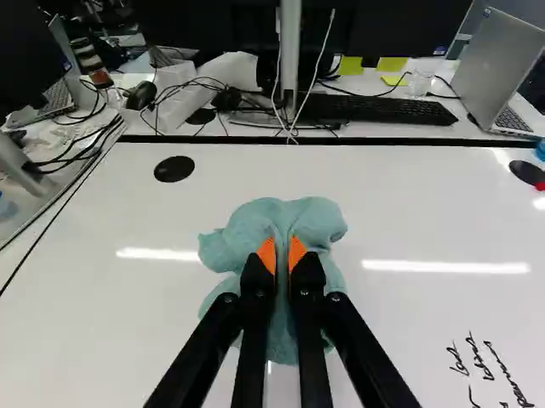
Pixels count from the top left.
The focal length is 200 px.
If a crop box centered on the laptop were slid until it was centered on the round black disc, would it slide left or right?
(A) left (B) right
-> A
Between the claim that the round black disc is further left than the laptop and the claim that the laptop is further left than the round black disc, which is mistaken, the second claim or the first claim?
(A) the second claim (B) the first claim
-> A
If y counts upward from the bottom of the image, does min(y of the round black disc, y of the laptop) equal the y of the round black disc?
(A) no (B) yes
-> B
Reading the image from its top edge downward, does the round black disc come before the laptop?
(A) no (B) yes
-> A
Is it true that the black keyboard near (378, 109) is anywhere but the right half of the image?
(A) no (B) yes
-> A
